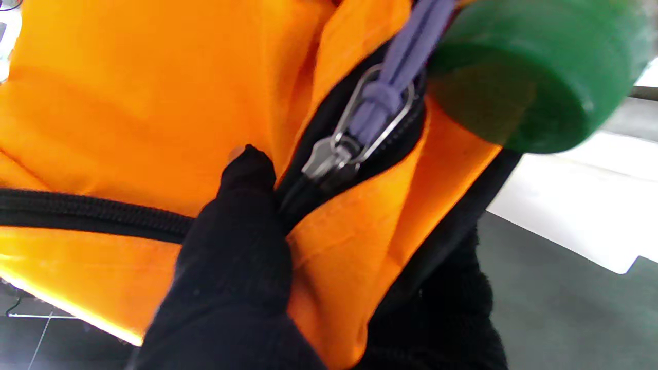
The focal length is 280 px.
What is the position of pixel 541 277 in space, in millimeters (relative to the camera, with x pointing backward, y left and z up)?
(-459, -361, -134)

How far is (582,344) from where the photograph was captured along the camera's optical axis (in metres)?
0.406

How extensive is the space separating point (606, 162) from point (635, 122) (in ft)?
0.228

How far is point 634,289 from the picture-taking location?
0.397 m

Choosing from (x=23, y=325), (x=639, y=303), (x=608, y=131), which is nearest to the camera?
(x=639, y=303)

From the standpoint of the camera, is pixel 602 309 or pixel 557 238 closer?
pixel 602 309

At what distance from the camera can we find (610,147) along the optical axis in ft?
1.445

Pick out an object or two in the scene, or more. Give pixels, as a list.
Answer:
- pocketed water cup [529,72]

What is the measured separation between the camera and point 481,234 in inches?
20.75

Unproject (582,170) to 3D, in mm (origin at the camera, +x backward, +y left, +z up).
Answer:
(-466, -436, 44)

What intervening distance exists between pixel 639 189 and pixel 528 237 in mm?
163

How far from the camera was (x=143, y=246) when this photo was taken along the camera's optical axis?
102 millimetres

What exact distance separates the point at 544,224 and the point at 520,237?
0.137 feet

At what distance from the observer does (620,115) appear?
438 mm

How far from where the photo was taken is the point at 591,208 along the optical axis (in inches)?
17.47

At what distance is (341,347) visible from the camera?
8.2cm

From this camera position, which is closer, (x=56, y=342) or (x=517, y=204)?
(x=517, y=204)

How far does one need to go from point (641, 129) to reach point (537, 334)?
0.352 metres
